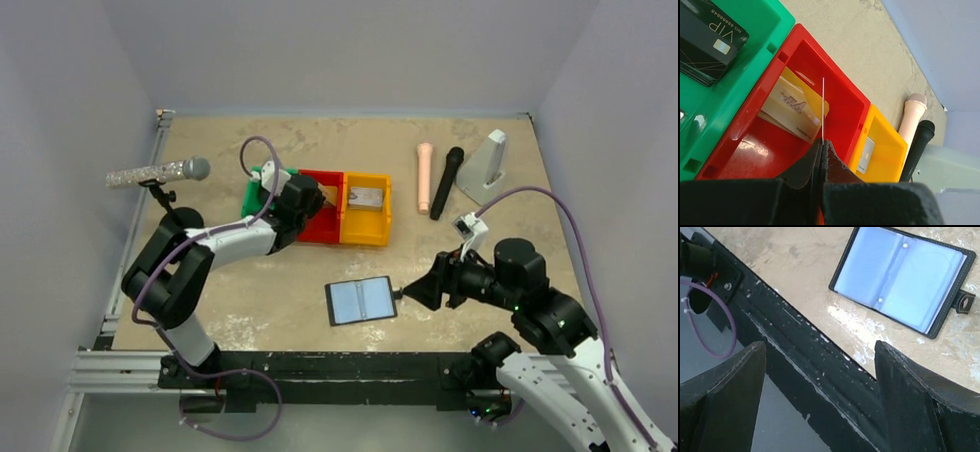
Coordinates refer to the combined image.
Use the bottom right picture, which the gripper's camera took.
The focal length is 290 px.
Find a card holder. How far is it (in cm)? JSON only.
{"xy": [900, 276], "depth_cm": 34.4}
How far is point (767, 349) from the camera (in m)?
0.46
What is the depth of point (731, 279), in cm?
52.3
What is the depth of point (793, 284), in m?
0.45
